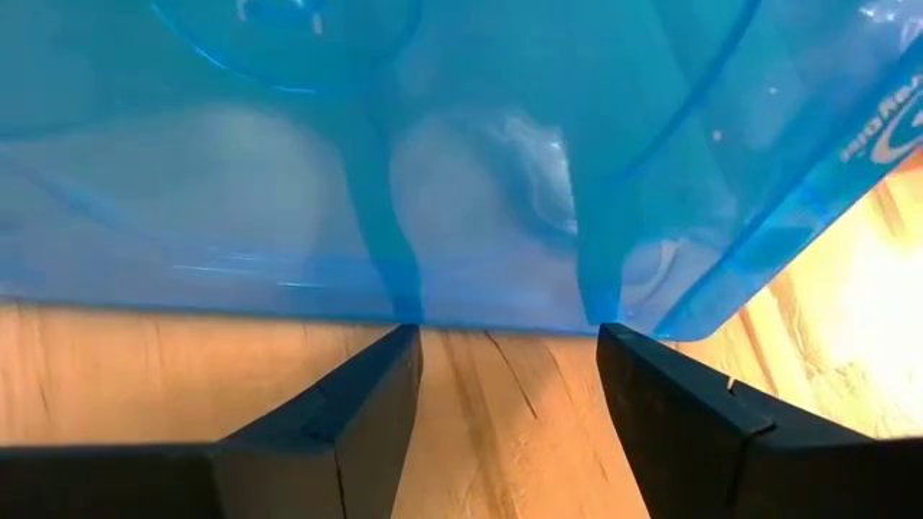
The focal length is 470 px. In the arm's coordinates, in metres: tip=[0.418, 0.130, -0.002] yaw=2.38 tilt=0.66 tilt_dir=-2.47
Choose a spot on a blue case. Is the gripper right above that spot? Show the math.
Blue case: pixel (537, 165)
Spot straight below the gripper: (511, 342)
Error right in the picture ≈ -0.004 m
Error up in the picture ≈ 0.023 m
Picture right, in the arm's axes = (cos(yaw), sin(yaw)) = (cos(2.38), sin(2.38)) = (-0.724, 0.690)
Picture up, in the arm's axes = (-sin(yaw), cos(yaw)) = (-0.690, -0.724)
Move = error right × picture right + error up × picture up = -0.004 × (-0.724, 0.690) + 0.023 × (-0.690, -0.724) = (-0.013, -0.019) m
Goal = tip + move = (0.418, 0.130) + (-0.013, -0.019) = (0.405, 0.111) m
Length of the move = √((-0.013)² + (-0.019)²) = 0.023 m
Lined up (within 0.02 m)? 0.023 ≥ 0.02, so no
